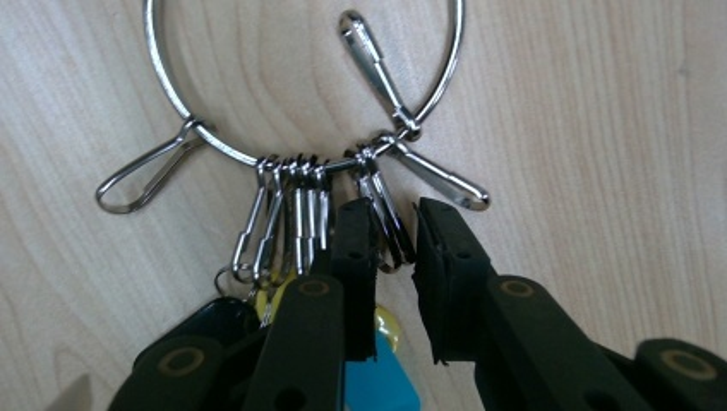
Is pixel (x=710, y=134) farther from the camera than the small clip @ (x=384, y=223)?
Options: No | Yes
Yes

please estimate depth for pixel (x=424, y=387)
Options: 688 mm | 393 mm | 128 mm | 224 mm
128 mm

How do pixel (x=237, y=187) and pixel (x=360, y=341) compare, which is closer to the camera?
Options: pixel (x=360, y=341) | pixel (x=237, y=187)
pixel (x=360, y=341)

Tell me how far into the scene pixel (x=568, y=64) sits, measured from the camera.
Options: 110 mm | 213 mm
110 mm

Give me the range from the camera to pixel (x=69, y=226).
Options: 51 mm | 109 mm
109 mm

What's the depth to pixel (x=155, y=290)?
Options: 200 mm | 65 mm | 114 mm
114 mm

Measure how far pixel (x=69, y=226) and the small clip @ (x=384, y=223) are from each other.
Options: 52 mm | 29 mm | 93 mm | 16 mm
93 mm

